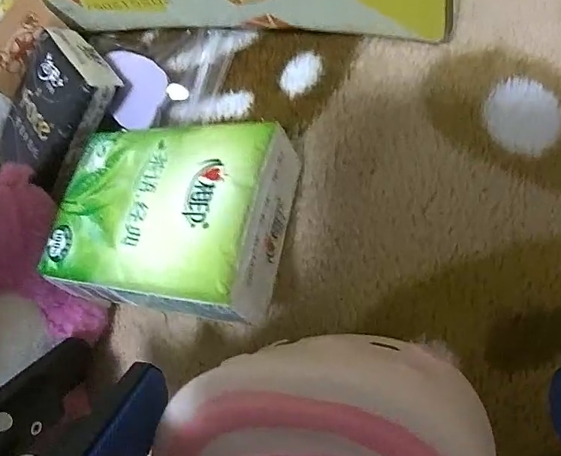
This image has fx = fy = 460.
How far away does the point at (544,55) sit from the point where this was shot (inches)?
5.0 inches
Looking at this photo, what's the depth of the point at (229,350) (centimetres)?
14.5 centimetres
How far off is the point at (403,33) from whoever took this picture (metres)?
0.136 metres
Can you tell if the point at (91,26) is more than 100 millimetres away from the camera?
yep
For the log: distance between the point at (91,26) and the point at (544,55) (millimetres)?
184 millimetres
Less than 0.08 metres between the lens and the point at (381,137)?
nope
